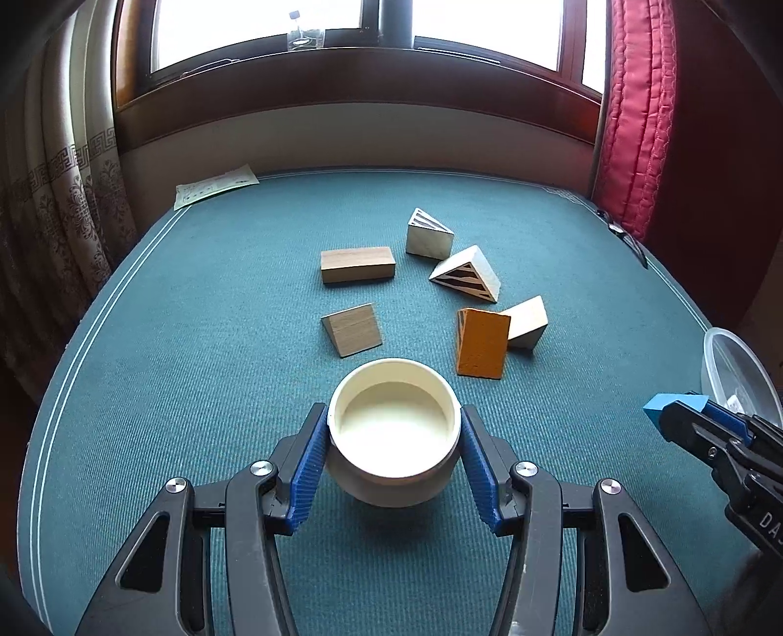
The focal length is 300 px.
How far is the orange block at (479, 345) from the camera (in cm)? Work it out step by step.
Actual size ≈ 4.1 cm
Edge pixels: (476, 377), (484, 311)
Size in the image = √((484 - 476)² + (377 - 311)²) = 66 px
Distance from the camera = focal length × actual size / size in the image = 300 × 4.1 / 66 = 18.6 cm
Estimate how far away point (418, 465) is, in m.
0.11
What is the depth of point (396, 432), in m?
0.12
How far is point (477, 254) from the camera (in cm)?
23.1
